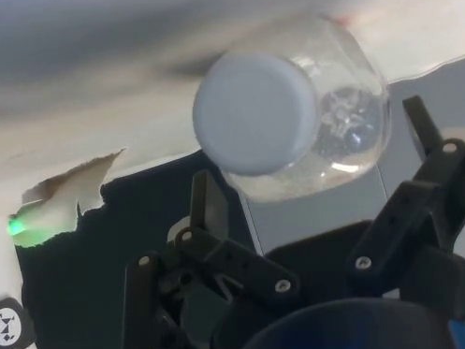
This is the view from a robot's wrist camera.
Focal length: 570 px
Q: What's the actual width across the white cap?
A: 3.3 centimeters, roughly.
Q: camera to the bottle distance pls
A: The camera is 14.3 centimeters from the bottle.
